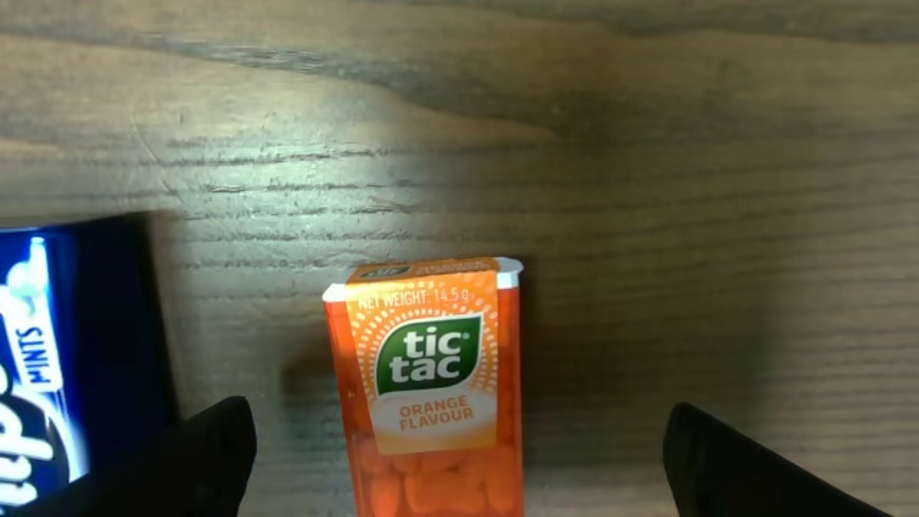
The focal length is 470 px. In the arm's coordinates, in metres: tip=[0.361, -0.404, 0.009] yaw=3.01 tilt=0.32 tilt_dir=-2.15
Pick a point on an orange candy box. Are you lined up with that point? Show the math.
Orange candy box: pixel (428, 391)
Where the gripper would land: (451, 432)
Error right in the image ≈ -0.005 m
Error up in the image ≈ 0.012 m
Image right, in the arm's axes = (cos(yaw), sin(yaw)) = (cos(3.01), sin(3.01)) = (-0.991, 0.131)
Image up, in the arm's axes = (-sin(yaw), cos(yaw)) = (-0.131, -0.991)
Move = error right × image right + error up × image up = -0.005 × (-0.991, 0.131) + 0.012 × (-0.131, -0.991) = (0.003, -0.013) m
Goal = tip + move = (0.361, -0.404) + (0.003, -0.013) = (0.364, -0.417) m
Length of the move = √(0.003² + (-0.013)²) = 0.013 m
Lined up (within 0.02 m)? 0.013 < 0.02, so yes
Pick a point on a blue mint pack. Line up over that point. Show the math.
Blue mint pack: pixel (58, 359)
Where the gripper would land: (451, 432)
Error right in the image ≈ -0.071 m
Error up in the image ≈ 0.020 m
Image right, in the arm's axes = (cos(yaw), sin(yaw)) = (cos(3.01), sin(3.01)) = (-0.991, 0.131)
Image up, in the arm's axes = (-sin(yaw), cos(yaw)) = (-0.131, -0.991)
Move = error right × image right + error up × image up = -0.071 × (-0.991, 0.131) + 0.020 × (-0.131, -0.991) = (0.068, -0.029) m
Goal = tip + move = (0.361, -0.404) + (0.068, -0.029) = (0.429, -0.433) m
Length of the move = √(0.068² + (-0.029)²) = 0.074 m
Lined up already (within 0.02 m)? 0.074 ≥ 0.02, so no
